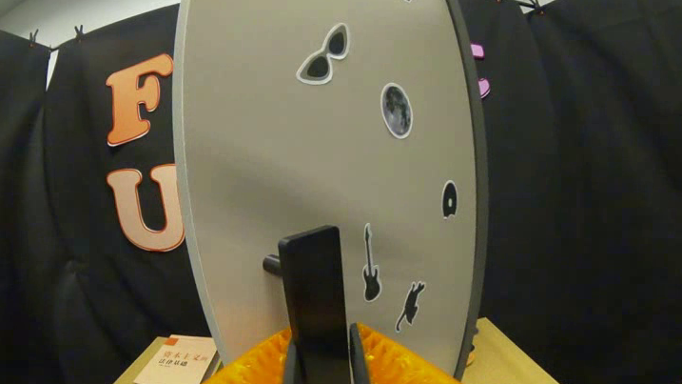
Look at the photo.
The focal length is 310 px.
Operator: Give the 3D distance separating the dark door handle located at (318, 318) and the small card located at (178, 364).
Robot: approx. 0.672 m
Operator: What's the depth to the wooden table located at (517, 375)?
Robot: approx. 0.530 m
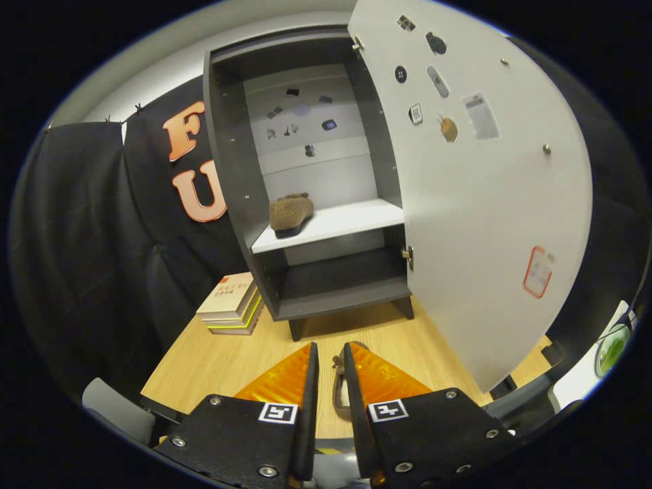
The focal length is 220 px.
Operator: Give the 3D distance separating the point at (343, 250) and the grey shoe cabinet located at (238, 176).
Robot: approx. 0.432 m
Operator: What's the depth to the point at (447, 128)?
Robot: approx. 0.199 m
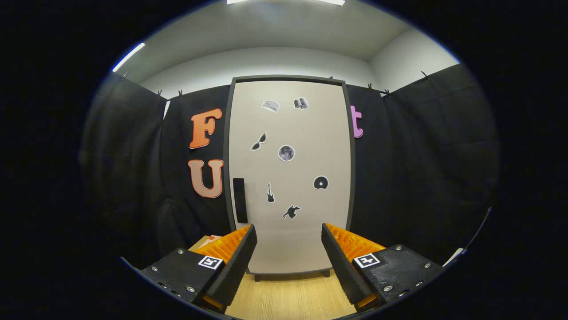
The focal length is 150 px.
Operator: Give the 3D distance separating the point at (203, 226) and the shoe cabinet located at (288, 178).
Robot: approx. 1.063 m
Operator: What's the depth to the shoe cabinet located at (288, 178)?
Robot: approx. 0.383 m
